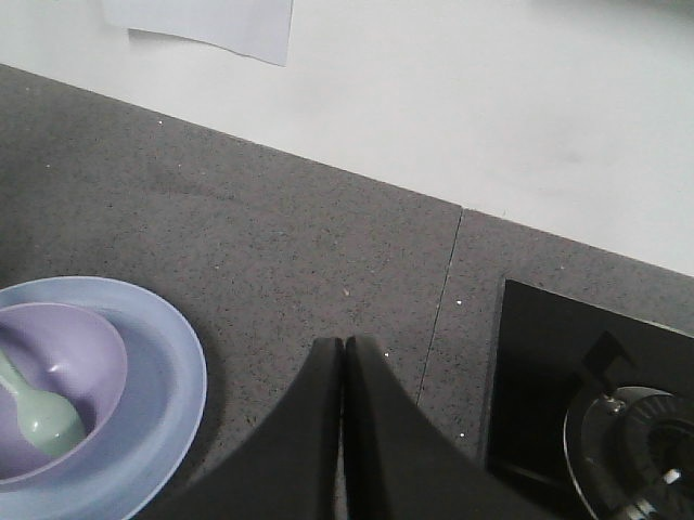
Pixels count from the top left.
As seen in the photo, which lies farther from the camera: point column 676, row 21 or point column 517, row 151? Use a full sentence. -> Seen from the camera, of point column 676, row 21 and point column 517, row 151 the further one is point column 517, row 151.
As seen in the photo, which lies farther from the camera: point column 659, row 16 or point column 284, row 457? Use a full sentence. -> Seen from the camera, of point column 659, row 16 and point column 284, row 457 the further one is point column 659, row 16.
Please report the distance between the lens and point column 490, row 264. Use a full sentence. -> The image puts point column 490, row 264 at a depth of 59.1 cm.
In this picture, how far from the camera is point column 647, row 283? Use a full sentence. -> The image puts point column 647, row 283 at a depth of 52.4 cm.
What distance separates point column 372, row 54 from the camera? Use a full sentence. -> The range from the camera to point column 372, row 54 is 55.4 cm.
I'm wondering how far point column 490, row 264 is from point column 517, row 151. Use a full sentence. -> Measured in 3D, the distance from point column 517, row 151 to point column 490, row 264 is 12.6 cm.
